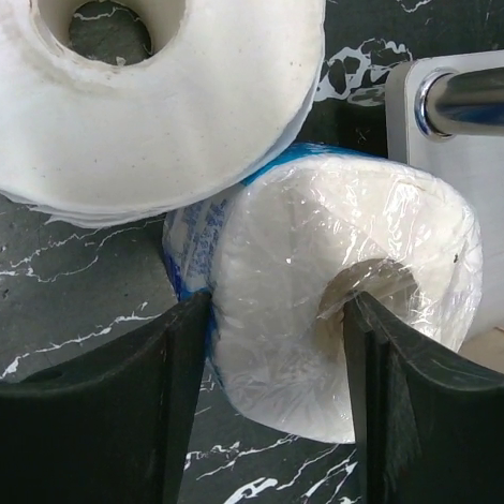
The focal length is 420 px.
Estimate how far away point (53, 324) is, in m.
0.206
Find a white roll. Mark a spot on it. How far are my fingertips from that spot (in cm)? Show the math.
Where the fingertips would meet: pixel (277, 298), depth: about 14.9 cm
White roll: pixel (331, 222), depth: about 12.5 cm
Ahead = object depth - fingertip depth = 12.5 - 14.9 = -2.4 cm
Right of the fingertips: about 1.7 cm
Down from the fingertips: about -2.5 cm
Total distance = sqrt(ahead^2 + right^2 + down^2) = sqrt((-2.4)^2 + 1.7^2 + (-2.5)^2) = 3.9 cm
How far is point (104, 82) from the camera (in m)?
0.100
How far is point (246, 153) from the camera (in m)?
0.116
